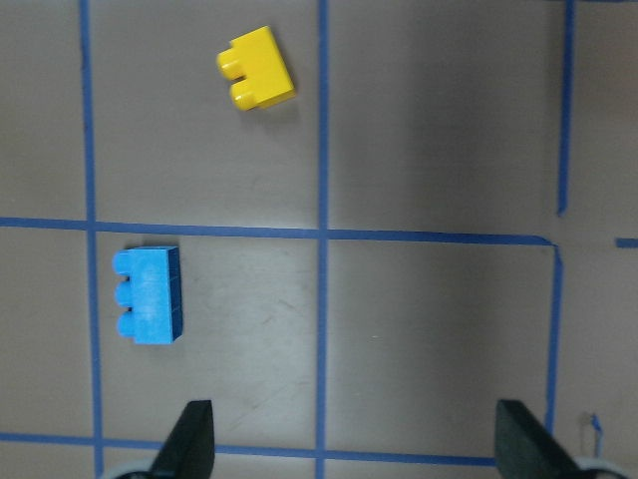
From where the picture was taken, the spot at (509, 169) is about 46 cm away.
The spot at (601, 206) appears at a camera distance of 46 cm.
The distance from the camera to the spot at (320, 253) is 48 cm.
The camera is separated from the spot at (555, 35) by 45 cm.
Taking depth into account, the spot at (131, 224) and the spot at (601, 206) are 48 cm apart.
